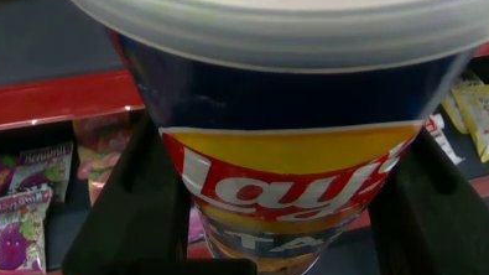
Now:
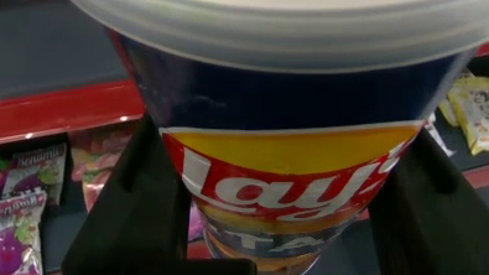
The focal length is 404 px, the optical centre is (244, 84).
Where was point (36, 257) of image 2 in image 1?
[40, 253]
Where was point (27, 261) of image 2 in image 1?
[31, 257]
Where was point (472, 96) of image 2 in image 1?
[481, 103]
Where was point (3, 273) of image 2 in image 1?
[6, 268]
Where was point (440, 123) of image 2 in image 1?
[448, 130]
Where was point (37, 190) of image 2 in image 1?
[43, 186]
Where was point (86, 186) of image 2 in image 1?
[91, 184]
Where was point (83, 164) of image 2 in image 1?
[89, 162]
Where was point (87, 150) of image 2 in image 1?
[93, 149]
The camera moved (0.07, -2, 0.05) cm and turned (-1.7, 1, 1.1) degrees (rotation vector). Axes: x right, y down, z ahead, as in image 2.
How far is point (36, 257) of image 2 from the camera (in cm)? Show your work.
In image 1: (40, 253)
Lens distortion: small
Corrected for the turn = (40, 253) rotated by (1.7, -1, -1.1) degrees = (37, 244)
Shift in y = 244 − 257 = -13 px
Pixels from centre = 244 − 84 = 160 px
Depth = (focal length × move down − pixels from centre × move ahead) / shift = (404 × (-2) − 160 × 0.05) / (-13) = (-808 − 8) / (-13) = -816 / (-13) = 62.8 cm
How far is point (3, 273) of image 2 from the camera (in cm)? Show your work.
In image 1: (6, 268)
Lens distortion: small
Corrected for the turn = (6, 268) rotated by (1.7, -1, -1.1) degrees = (3, 260)
Shift in y = 260 − 273 = -13 px
Pixels from centre = 260 − 84 = 176 px
Depth = (focal length × move down − pixels from centre × move ahead) / shift = (404 × (-2) − 176 × 0.05) / (-13) = (-808 − 8.8) / (-13) = -816.8 / (-13) = 62.8 cm
